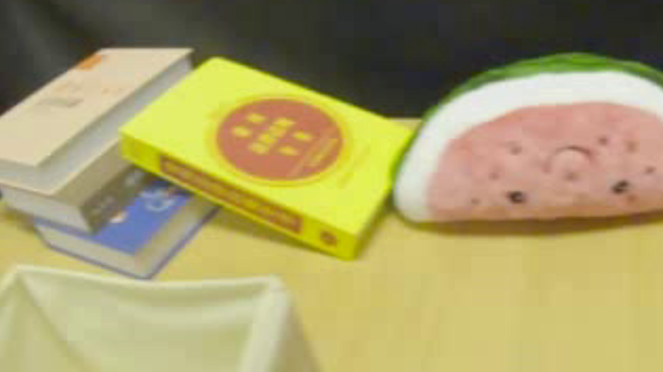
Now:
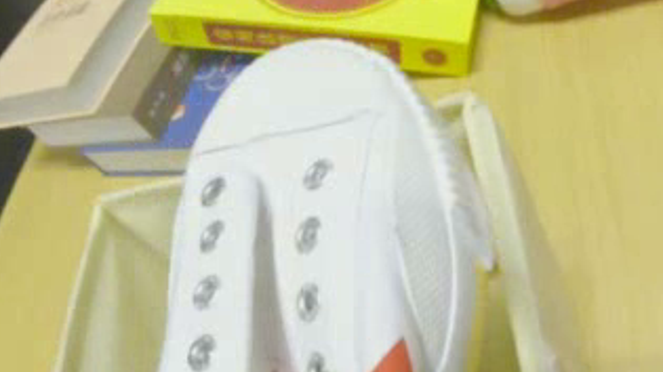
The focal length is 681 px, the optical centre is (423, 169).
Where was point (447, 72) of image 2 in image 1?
[335, 253]
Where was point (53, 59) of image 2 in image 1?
[35, 139]
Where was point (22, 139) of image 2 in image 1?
out of view
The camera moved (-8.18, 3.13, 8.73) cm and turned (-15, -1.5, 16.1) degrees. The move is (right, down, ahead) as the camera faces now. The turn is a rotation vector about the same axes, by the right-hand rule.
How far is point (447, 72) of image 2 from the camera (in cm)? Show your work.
Match in image 1: (335, 253)
Lens distortion: too large to triangulate
Depth ≈ 51.3 cm
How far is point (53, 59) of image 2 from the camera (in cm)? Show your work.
Match in image 1: (35, 139)
Lens distortion: too large to triangulate
Depth ≈ 53.1 cm
